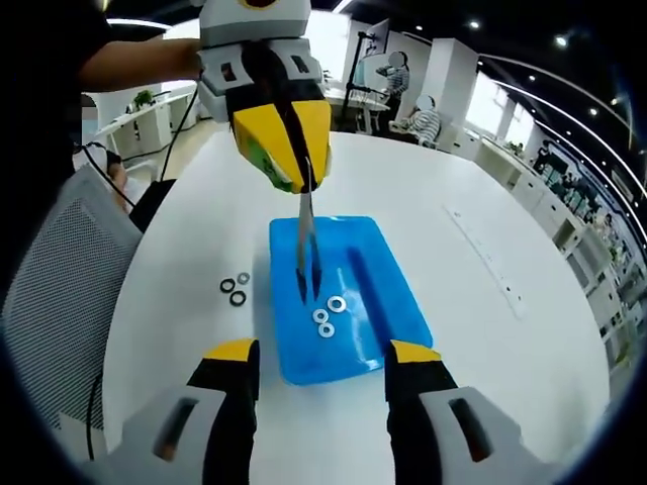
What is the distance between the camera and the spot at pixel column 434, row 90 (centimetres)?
The distance from the camera to the spot at pixel column 434, row 90 is 278.1 cm.
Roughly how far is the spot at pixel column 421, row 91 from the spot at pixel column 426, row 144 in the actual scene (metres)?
The segment joining the spot at pixel column 421, row 91 and the spot at pixel column 426, row 144 has a length of 2.703 m.
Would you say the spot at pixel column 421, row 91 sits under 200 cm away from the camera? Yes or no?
no
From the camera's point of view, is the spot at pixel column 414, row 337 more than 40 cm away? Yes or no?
no
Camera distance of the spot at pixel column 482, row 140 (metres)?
The range from the camera to the spot at pixel column 482, row 140 is 2.141 m.
